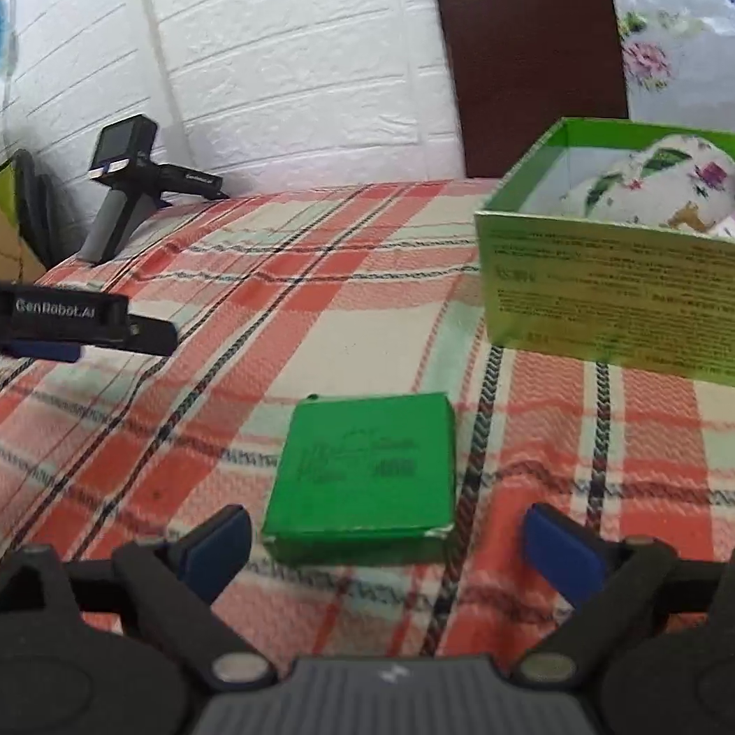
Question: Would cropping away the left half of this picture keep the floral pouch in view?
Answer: yes

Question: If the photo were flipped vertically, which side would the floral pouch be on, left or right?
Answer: right

